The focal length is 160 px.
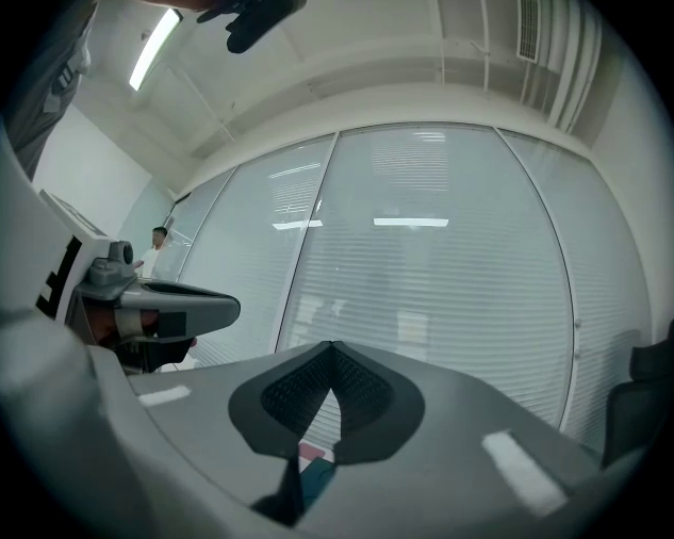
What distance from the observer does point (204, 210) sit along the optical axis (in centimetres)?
115.3

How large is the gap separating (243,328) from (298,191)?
2.318 ft

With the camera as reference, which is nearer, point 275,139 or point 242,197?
point 242,197

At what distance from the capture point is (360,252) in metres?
0.55

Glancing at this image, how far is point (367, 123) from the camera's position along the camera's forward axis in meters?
0.85

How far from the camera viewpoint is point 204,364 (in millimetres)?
588

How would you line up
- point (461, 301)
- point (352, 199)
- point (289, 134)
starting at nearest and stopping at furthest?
point (461, 301)
point (352, 199)
point (289, 134)

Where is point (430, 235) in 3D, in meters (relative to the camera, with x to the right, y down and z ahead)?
(0.314, -0.111, 0.487)

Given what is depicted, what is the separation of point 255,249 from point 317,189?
16.74 inches

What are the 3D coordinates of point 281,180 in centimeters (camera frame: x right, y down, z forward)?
(-34.0, -54.3, 87.6)

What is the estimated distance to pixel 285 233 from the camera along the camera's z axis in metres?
0.69

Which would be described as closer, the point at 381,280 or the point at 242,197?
the point at 381,280

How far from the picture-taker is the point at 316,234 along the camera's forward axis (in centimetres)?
63.9

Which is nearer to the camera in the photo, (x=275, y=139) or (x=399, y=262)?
(x=399, y=262)

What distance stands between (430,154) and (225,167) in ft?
6.61

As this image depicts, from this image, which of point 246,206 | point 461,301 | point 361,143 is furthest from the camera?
point 246,206

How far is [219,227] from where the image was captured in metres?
0.92

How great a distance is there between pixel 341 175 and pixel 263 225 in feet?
1.54

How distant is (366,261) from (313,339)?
0.31 m

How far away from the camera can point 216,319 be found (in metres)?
0.10

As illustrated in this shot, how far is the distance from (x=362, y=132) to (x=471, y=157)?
0.67 metres

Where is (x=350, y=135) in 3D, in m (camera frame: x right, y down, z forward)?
(0.090, -0.874, 0.863)

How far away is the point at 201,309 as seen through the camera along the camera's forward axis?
92 mm
